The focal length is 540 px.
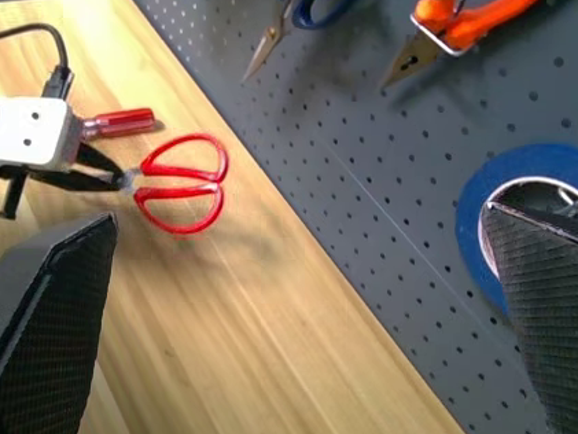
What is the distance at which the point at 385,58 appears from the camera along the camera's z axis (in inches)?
15.30

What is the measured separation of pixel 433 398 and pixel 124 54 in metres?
0.53

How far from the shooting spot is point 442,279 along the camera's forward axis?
0.43 meters

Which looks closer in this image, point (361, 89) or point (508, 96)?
point (508, 96)

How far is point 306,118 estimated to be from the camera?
1.647 ft

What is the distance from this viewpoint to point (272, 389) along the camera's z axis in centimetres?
44.7

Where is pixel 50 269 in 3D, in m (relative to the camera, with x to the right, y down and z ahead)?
(-0.033, 0.007, 0.073)

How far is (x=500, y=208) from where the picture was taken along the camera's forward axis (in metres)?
0.10

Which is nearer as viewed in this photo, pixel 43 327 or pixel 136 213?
pixel 43 327

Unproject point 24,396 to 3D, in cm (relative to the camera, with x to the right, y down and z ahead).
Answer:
(-3.2, 2.2, 6.4)

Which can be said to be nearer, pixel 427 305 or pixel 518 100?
pixel 518 100

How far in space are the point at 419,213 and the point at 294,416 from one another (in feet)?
0.62

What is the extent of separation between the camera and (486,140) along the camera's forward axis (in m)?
0.34

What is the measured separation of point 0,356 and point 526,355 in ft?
0.27

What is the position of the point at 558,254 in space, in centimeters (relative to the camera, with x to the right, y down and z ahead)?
(4.1, 0.6, 8.5)

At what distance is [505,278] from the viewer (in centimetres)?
10.2

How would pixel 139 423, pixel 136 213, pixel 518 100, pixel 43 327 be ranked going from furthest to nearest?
1. pixel 136 213
2. pixel 139 423
3. pixel 518 100
4. pixel 43 327

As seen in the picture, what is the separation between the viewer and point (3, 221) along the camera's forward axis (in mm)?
476

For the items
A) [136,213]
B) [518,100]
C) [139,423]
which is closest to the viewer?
[518,100]

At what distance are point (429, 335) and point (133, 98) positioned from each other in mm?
412

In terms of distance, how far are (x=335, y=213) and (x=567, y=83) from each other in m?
0.26

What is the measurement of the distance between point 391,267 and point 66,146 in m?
0.28

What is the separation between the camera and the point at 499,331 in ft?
1.33
